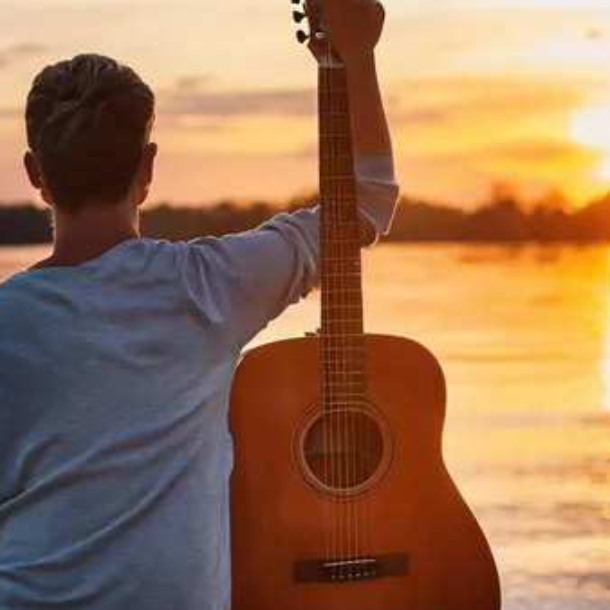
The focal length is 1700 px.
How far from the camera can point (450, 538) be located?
199 inches

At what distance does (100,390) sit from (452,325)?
25.5m

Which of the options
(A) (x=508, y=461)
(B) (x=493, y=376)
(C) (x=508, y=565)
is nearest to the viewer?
(C) (x=508, y=565)

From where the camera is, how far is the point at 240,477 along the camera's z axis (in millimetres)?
4965

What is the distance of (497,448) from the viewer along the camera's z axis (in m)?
15.0

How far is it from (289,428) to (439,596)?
679 millimetres

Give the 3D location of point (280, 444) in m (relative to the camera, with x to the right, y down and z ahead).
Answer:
(-0.07, 0.41, 4.96)

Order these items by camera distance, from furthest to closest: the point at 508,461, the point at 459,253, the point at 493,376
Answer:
the point at 459,253 > the point at 493,376 > the point at 508,461

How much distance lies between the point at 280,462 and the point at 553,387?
604 inches

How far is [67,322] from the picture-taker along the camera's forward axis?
4.37 metres

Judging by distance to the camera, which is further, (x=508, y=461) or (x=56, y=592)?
(x=508, y=461)

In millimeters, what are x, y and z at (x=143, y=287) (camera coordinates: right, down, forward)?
(-420, -44, 4433)

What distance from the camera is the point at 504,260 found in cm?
6690

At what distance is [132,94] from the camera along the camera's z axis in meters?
4.41

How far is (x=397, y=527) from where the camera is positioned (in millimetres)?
5016

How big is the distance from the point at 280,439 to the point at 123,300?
78cm

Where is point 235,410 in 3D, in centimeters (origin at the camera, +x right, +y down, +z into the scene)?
(-20, 31, 494)

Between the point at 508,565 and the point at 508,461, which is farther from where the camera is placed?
the point at 508,461

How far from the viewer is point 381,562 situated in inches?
196

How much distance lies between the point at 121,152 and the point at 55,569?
1.09 meters

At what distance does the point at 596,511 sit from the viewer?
12014mm

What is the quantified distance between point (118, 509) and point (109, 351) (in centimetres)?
41

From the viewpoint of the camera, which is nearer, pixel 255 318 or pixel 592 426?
pixel 255 318
